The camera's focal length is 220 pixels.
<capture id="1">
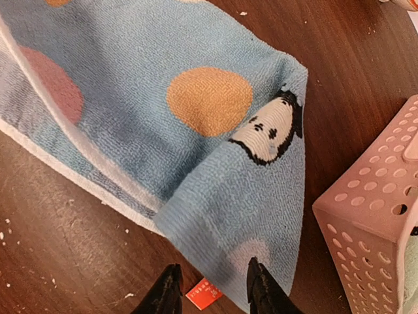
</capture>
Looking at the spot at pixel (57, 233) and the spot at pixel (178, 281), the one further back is the spot at pixel (57, 233).
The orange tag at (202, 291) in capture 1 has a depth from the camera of 12.8 cm.
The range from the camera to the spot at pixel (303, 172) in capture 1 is 11.3 cm.
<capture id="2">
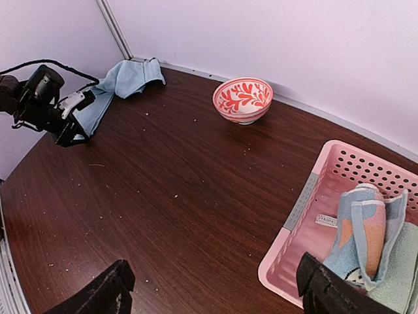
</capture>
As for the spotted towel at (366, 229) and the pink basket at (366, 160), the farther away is the pink basket.
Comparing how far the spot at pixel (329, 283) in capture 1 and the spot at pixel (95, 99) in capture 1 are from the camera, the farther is the spot at pixel (329, 283) in capture 1.
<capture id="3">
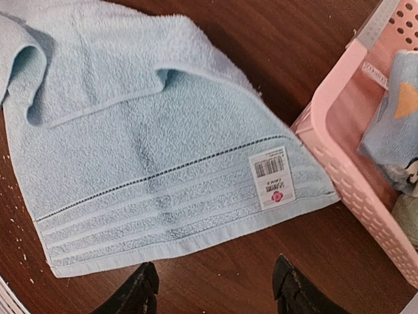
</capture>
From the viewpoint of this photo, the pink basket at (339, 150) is 9.5 cm away.
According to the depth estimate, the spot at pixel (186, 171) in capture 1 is 11.7 cm from the camera.
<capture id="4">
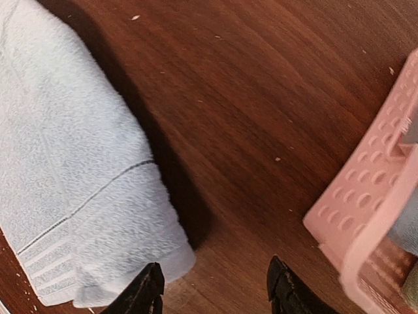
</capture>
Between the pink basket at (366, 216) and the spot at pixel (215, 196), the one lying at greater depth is the spot at pixel (215, 196).
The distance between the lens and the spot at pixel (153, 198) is 12.8 cm.
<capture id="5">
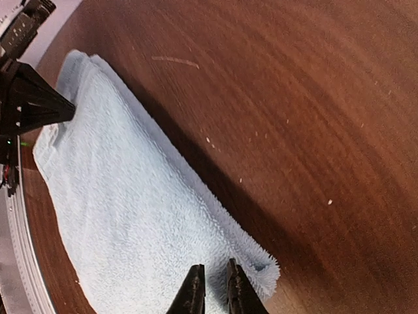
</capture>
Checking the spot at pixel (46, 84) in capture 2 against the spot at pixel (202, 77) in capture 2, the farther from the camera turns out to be the spot at pixel (202, 77) in capture 2.
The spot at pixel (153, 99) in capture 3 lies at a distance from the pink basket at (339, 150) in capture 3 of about 14.7 cm.
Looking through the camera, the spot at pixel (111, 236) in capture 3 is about 17.8 cm away.
